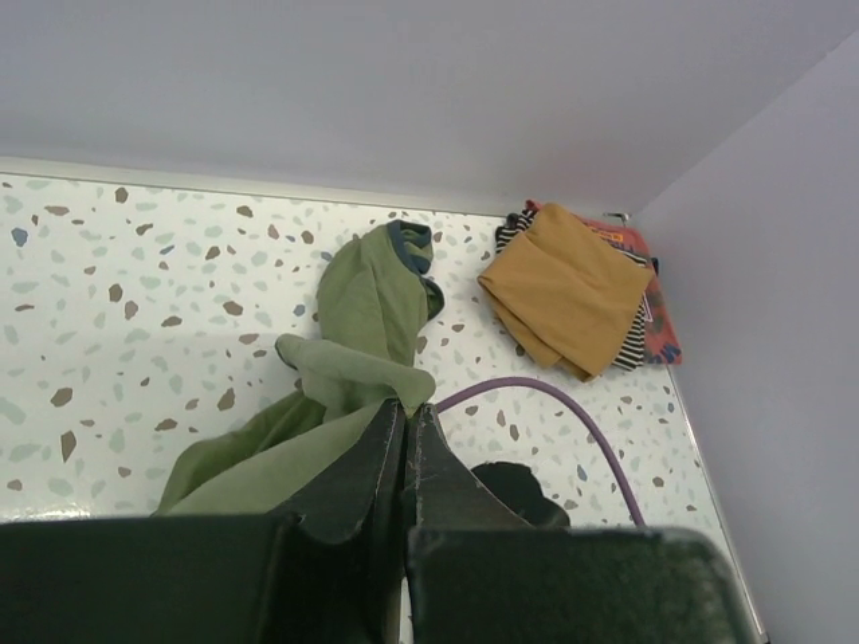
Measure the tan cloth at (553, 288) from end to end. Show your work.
True size: about 19.2 cm
Opposite edges: (503, 252), (623, 337)
Size in pixels = sqrt((623 - 503)^2 + (337 - 252)^2) = 147 px
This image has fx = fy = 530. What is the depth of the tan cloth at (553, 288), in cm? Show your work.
Distance from the camera = focal length * true size / size in pixels = 530 * 19.2 / 147 = 69.2 cm
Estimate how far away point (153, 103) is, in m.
0.522
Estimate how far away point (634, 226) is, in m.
0.915
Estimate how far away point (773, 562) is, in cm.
69.3
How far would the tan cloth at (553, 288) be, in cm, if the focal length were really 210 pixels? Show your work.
Distance from the camera = focal length * true size / size in pixels = 210 * 19.2 / 147 = 27.4 cm
